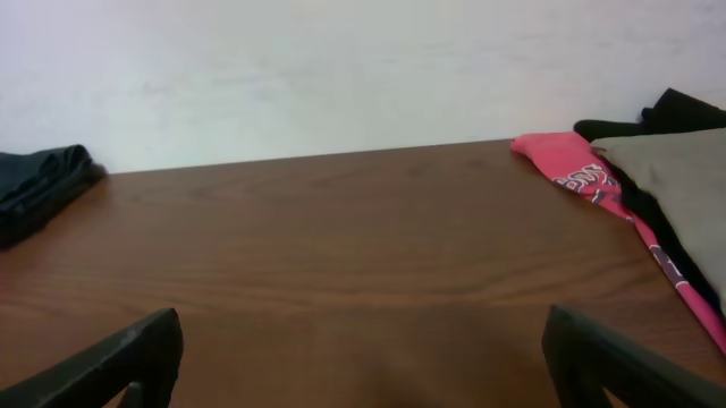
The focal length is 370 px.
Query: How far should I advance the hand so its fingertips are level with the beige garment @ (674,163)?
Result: 29.9 cm
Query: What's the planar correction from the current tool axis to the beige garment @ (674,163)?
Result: Right 33.1 cm / down 5.2 cm
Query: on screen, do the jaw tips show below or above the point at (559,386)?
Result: Above
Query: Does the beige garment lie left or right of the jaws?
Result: Right
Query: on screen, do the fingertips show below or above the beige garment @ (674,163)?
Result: Below
